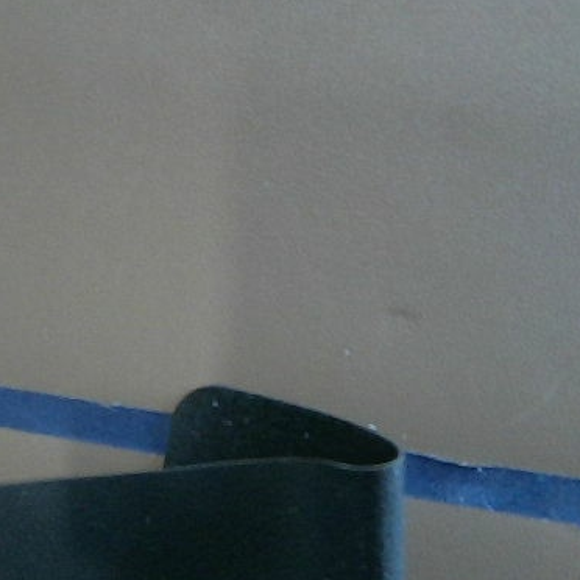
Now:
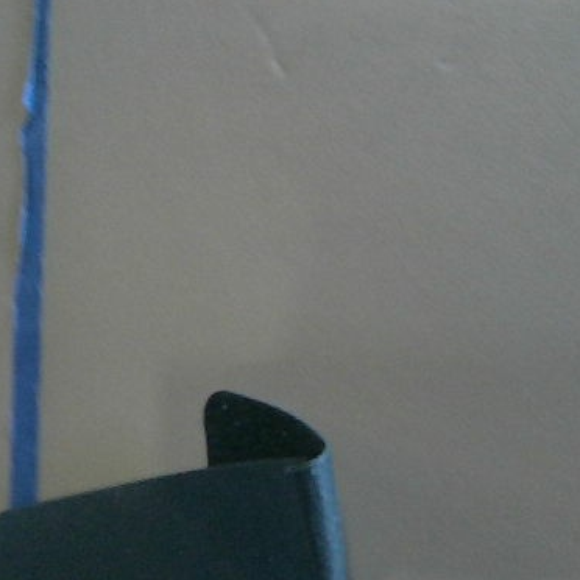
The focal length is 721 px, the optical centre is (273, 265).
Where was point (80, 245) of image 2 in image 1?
out of view
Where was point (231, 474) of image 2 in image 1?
moved
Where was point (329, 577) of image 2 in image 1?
moved
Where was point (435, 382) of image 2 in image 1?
[1, 96]
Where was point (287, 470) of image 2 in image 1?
moved
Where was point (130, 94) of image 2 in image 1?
out of view
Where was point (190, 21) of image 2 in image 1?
out of view
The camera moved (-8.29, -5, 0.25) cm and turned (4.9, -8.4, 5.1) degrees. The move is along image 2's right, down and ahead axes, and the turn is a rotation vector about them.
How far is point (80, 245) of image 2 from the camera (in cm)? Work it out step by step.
Same point in image 1: out of view, so can't triangulate
Depth ≈ 21.3 cm
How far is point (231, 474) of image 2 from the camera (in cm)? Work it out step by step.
Same point in image 1: it moved, so can't triangulate
Depth ≈ 14.0 cm
